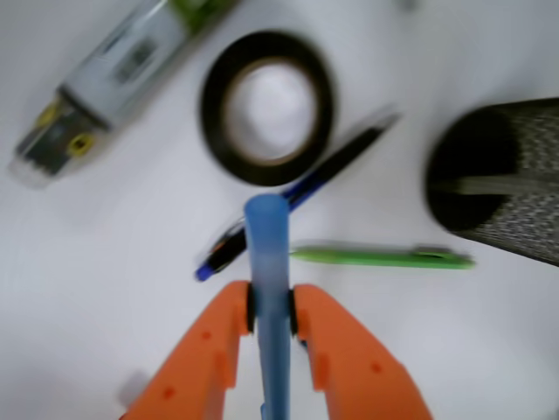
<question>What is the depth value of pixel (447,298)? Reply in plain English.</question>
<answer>From the lens, pixel (447,298) is about 22.5 cm away.</answer>
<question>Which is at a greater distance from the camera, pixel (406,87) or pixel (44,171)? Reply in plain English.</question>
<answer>As for pixel (406,87) and pixel (44,171), the farther away is pixel (406,87).</answer>
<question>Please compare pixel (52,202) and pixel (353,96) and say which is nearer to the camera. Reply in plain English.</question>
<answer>Looking at pixel (52,202) and pixel (353,96), what sits nearer the lens is pixel (52,202).</answer>
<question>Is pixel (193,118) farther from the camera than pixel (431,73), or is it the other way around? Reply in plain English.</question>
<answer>Comparing pixel (193,118) with pixel (431,73), the object at greater depth is pixel (431,73).</answer>
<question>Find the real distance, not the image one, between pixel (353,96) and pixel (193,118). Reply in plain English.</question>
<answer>The Euclidean distance from pixel (353,96) to pixel (193,118) measures 8.3 cm.</answer>
